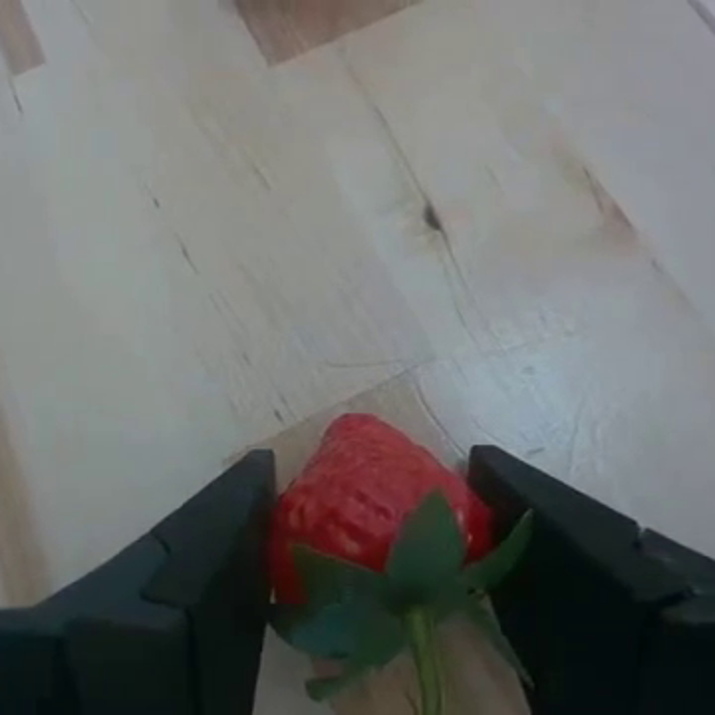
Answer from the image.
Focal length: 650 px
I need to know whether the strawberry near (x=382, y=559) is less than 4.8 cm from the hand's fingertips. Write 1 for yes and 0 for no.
1
